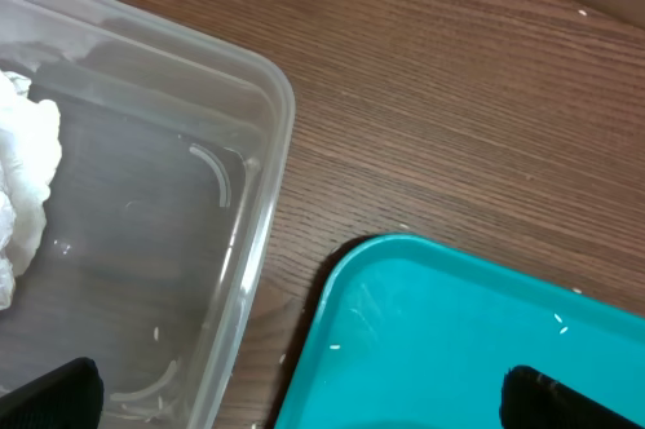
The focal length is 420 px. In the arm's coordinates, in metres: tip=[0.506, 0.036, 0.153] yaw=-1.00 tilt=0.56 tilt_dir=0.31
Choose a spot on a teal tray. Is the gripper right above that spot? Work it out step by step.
Teal tray: at (433, 318)
Where the gripper would land: (258, 312)
Error right in the image ~ 0.109 m
Error up in the image ~ -0.005 m
Image right, in the arm's axes = (cos(yaw), sin(yaw)) = (cos(-1.00), sin(-1.00)) = (0.540, -0.841)
Image up, in the arm's axes = (-sin(yaw), cos(yaw)) = (0.841, 0.540)
Move = error right * image right + error up * image up = 0.109 * (0.540, -0.841) + (-0.005) * (0.841, 0.540) = (0.055, -0.094) m
New position = tip + move = (0.506, 0.036) + (0.055, -0.094) = (0.561, -0.058) m
Length of the move = sqrt(0.055**2 + (-0.094)**2) = 0.109 m
Lined up (within 0.02 m)? 0.109 >= 0.02, so no
